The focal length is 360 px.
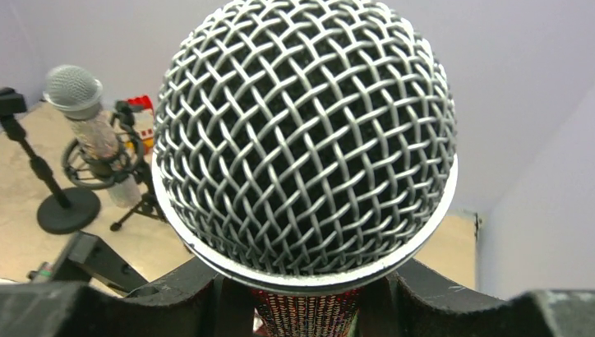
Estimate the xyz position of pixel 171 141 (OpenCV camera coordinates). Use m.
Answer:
(-0.024, -0.005, 0.068)

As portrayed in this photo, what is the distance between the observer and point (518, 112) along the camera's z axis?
62.4cm

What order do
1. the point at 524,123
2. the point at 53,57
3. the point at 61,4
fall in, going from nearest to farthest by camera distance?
the point at 524,123, the point at 61,4, the point at 53,57

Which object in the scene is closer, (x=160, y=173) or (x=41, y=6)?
(x=160, y=173)

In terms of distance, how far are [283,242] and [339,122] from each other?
0.023 m

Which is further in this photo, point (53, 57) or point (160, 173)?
point (53, 57)

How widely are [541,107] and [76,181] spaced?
0.726 m

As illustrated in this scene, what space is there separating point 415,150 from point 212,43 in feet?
0.135

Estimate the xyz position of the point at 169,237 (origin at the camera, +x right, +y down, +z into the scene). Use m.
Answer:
(-0.248, 0.135, 0.697)

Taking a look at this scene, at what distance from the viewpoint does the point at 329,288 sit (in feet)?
0.228

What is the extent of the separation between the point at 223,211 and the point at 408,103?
38mm

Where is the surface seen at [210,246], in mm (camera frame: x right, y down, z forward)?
(-17, 16, 72)

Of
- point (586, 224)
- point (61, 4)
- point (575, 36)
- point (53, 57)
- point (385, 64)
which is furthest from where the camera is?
point (53, 57)

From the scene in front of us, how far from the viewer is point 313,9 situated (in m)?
0.065

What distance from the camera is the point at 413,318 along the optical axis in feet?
0.223

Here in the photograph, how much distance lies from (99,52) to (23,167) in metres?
0.313

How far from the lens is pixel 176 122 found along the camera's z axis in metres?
0.067

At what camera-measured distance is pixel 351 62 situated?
0.198 feet

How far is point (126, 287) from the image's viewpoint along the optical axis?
28.6cm

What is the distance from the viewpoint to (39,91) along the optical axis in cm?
98.9

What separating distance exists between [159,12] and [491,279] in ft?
2.807

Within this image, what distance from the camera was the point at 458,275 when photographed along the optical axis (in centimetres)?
68.5
